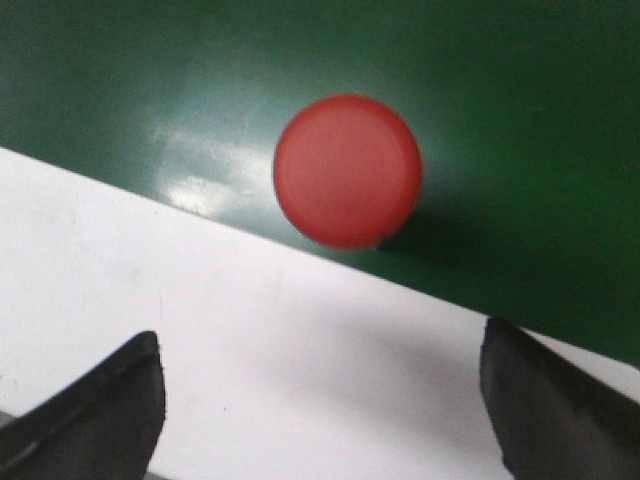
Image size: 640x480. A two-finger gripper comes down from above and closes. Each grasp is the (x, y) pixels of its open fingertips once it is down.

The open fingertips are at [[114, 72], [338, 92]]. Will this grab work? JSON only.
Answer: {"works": false, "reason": "finger_hits_object"}

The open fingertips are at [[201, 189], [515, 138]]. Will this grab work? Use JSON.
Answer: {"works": true}

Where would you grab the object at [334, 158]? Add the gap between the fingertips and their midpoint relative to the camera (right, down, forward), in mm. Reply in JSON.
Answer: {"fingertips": [[268, 245], [444, 120]], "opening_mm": 51, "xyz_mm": [9, -10, 116]}

